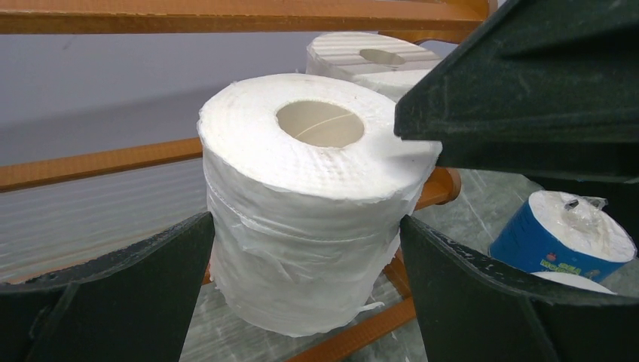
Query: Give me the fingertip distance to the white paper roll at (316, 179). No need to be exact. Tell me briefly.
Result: Right now, the white paper roll at (316, 179) is 4 cm from the gripper tips.
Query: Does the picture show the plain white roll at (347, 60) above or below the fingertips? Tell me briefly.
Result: The plain white roll at (347, 60) appears above the fingertips in the picture.
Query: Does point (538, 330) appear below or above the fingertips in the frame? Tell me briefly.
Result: Point (538, 330) appears below the fingertips in the frame.
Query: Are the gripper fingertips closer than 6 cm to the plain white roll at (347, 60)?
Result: Nope.
